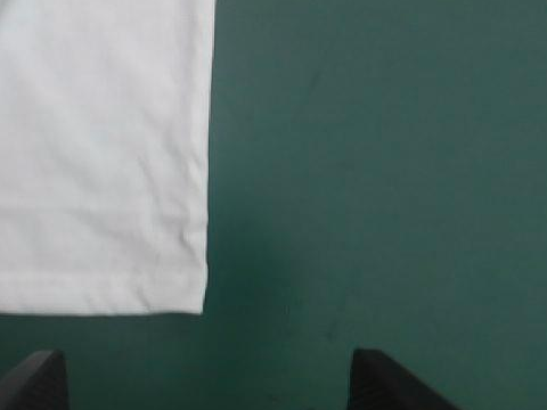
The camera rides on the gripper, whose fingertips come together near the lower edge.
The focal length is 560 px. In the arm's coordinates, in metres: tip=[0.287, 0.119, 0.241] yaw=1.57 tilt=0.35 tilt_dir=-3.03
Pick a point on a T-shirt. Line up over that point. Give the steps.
T-shirt: at (6, 144)
Spot straight below the gripper: (212, 299)
Gap right in the image ≈ -0.105 m
Gap up in the image ≈ 0.077 m
Image right, in the arm's axes = (cos(yaw), sin(yaw)) = (cos(1.57), sin(1.57)) = (0.001, 1.000)
Image up, in the arm's axes = (-sin(yaw), cos(yaw)) = (-1.000, 0.001)
Move = gap right · image right + gap up · image up = -0.105 · (0.001, 1.000) + 0.077 · (-1.000, 0.001) = (-0.077, -0.105) m
Target = tip + move = (0.287, 0.119) + (-0.077, -0.105) = (0.210, 0.014) m
Length of the move = √((-0.077)² + (-0.105)²) = 0.130 m
Lined up already (within 0.02 m)? 0.130 ≥ 0.02, so no
